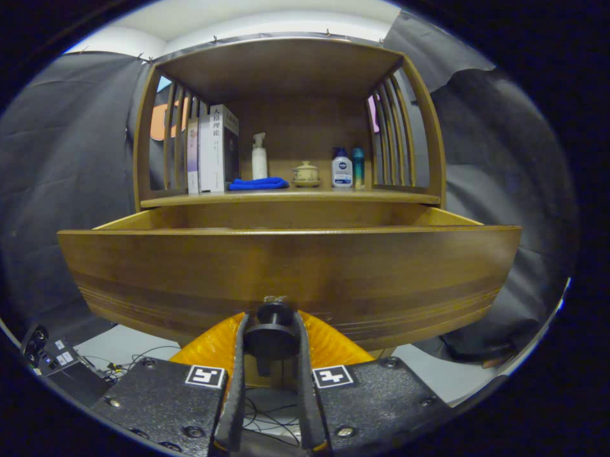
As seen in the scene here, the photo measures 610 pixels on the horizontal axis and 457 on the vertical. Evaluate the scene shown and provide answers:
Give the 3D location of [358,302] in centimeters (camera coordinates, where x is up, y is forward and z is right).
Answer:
(-6.7, 15.3, 4.5)

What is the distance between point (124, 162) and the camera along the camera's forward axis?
747mm

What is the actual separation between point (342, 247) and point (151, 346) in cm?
78.0

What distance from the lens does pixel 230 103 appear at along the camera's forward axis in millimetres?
534

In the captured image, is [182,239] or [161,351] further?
[161,351]

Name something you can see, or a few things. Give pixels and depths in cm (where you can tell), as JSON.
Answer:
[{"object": "cabinet", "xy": [287, 69]}, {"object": "blue cloth", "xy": [258, 184], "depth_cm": 47.6}, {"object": "slim teal bottle", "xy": [358, 167], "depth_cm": 59.0}, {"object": "small lidded cup", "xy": [305, 174], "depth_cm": 53.7}, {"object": "countertop", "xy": [288, 197], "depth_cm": 28.6}, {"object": "dark round knob", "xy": [271, 337], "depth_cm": 10.1}]

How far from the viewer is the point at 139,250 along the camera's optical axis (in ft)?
0.417

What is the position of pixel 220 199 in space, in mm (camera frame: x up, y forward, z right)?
(51, 287, -125)

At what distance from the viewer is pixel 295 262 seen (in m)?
0.140

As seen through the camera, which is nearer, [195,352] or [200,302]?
[195,352]

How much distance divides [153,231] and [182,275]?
0.046m

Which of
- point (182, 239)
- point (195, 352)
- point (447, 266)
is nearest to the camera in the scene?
point (195, 352)

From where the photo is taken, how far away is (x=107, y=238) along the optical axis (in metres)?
0.120

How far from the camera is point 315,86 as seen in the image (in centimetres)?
46.9

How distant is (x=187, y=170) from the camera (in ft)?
1.457

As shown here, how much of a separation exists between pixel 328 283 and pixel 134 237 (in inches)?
6.34

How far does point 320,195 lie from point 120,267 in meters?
0.263

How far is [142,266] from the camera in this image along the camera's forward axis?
13.0 centimetres
